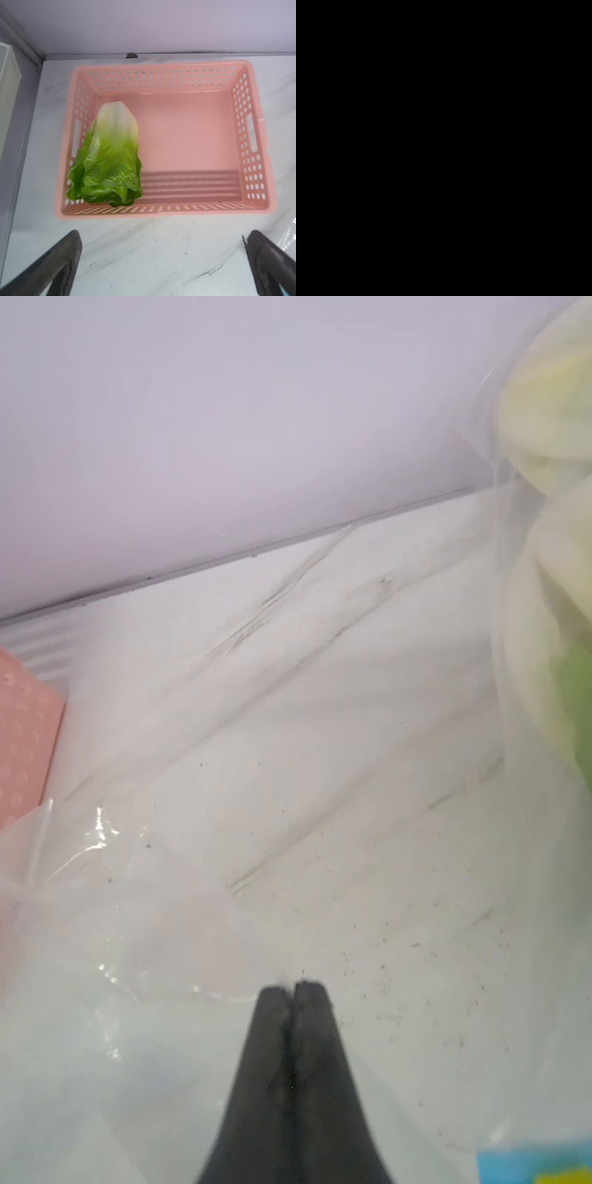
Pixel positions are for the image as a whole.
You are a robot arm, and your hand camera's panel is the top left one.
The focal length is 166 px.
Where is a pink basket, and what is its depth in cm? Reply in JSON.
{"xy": [164, 212], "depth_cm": 24.7}
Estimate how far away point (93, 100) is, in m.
0.35
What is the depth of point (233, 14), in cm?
34.3
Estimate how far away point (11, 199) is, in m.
0.34
